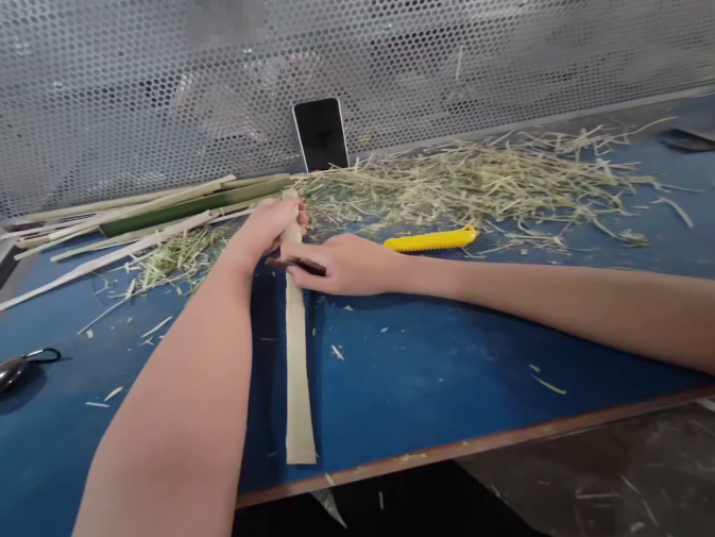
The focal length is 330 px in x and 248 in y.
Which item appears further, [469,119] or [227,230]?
[469,119]

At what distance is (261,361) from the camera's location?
1.047 feet

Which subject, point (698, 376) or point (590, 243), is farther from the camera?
point (590, 243)

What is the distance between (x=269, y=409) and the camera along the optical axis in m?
0.28

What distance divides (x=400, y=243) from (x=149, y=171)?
0.48 meters

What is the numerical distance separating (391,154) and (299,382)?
0.59m

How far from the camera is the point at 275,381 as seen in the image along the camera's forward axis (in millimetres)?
301

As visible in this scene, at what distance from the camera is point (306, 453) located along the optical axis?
0.25m

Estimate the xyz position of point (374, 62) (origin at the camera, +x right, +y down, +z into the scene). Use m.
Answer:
(0.025, -0.442, 0.529)

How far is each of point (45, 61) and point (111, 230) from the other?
0.31m

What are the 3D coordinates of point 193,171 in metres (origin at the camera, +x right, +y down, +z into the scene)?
(-0.310, -0.243, 0.563)

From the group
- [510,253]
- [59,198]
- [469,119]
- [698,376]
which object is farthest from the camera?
[469,119]

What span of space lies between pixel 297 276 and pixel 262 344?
0.329ft

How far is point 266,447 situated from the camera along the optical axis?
260mm

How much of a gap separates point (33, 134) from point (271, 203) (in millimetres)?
421

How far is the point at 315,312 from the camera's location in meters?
0.36

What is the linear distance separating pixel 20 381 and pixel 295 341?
297 millimetres

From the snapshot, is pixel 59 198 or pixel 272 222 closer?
pixel 272 222

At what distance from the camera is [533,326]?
0.36 metres

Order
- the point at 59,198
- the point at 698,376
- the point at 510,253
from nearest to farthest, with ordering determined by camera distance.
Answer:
the point at 698,376 → the point at 510,253 → the point at 59,198

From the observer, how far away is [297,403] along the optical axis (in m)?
0.28

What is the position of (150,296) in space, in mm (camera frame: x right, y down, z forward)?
(-267, 49, 381)

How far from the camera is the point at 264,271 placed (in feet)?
1.38
